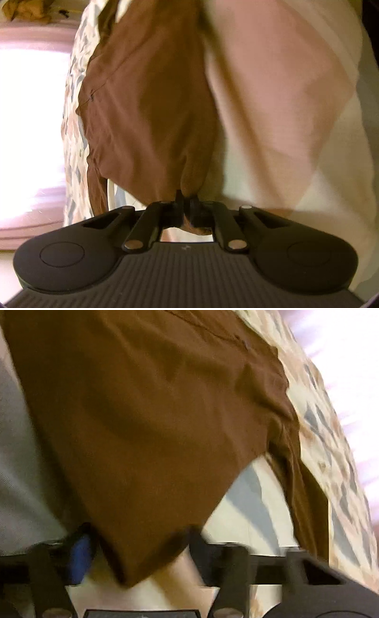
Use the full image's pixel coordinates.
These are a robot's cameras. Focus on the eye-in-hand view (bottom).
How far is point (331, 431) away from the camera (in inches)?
30.71

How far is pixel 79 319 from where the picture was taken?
13.5 centimetres

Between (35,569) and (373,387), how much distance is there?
6.273ft

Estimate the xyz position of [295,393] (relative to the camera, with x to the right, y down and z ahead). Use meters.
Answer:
(0.217, -0.141, 0.553)

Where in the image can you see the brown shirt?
[138, 390]

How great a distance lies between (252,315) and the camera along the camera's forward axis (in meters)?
0.580

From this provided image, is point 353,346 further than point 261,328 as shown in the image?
Yes

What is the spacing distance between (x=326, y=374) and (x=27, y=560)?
1.894m

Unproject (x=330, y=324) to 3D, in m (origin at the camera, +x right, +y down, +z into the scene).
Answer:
(0.910, -0.860, 1.522)

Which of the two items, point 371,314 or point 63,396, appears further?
point 371,314

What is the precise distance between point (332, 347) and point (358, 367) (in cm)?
20.4

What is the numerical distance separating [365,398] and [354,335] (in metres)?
0.390

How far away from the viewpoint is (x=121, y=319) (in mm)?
163

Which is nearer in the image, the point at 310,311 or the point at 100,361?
the point at 100,361

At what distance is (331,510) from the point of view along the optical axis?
50.4cm

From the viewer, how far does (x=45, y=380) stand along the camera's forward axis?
122mm

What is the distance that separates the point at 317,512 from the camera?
0.394m

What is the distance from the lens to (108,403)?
13.5 cm
